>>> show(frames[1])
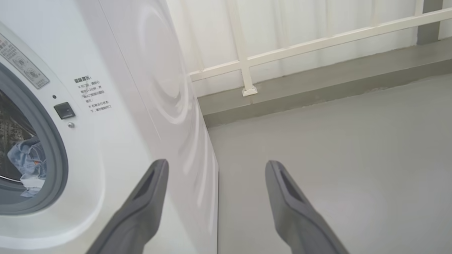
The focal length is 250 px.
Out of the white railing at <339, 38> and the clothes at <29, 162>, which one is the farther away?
the white railing

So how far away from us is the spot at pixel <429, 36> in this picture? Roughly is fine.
about 132 cm

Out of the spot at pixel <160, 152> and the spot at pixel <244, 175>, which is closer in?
the spot at pixel <160, 152>

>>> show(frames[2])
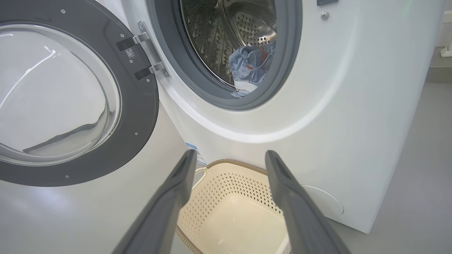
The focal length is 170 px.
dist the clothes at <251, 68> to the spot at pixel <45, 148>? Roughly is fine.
about 50 cm

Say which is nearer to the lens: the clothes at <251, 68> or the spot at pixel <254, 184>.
the clothes at <251, 68>

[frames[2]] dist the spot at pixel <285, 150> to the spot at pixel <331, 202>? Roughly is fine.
about 16 cm

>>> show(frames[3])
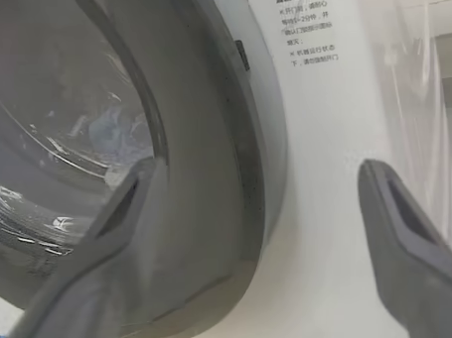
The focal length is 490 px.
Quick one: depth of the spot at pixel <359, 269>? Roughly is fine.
about 38 cm

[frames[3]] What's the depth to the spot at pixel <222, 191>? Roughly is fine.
about 32 cm

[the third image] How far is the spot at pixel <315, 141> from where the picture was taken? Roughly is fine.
about 33 cm

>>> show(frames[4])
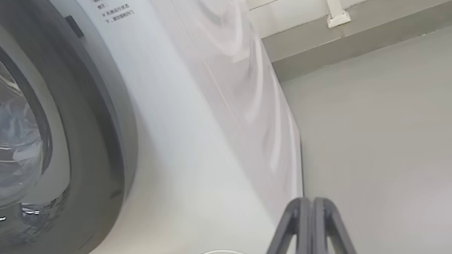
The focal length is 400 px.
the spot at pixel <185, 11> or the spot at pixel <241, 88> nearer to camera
the spot at pixel <185, 11>

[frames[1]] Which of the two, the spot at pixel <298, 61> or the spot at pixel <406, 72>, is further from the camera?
the spot at pixel <298, 61>

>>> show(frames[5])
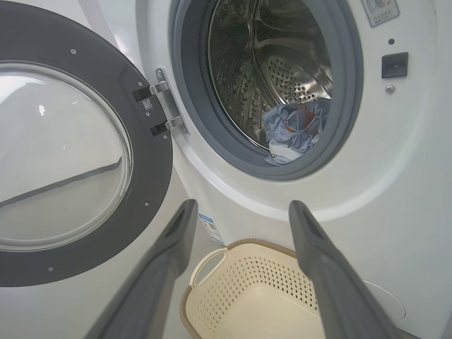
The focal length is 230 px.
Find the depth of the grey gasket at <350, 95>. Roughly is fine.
about 26 cm

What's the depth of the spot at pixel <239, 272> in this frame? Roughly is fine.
about 55 cm

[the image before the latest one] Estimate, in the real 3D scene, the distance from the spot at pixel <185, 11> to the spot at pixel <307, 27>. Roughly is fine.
about 100 cm

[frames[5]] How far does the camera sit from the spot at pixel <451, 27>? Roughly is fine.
about 17 cm

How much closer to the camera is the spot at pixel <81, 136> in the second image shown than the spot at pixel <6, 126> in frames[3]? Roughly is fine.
11 cm

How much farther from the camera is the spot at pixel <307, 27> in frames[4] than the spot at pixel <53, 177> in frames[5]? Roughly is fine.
97 cm

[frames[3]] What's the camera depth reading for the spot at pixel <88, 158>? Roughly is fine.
about 55 cm

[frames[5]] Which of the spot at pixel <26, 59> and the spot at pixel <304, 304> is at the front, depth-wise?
the spot at pixel <26, 59>

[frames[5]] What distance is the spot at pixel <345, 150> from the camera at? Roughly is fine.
about 30 cm

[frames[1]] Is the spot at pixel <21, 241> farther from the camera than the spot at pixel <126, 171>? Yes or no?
yes

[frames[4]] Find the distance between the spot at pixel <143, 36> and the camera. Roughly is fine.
about 41 cm

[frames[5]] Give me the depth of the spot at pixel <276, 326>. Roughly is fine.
about 47 cm

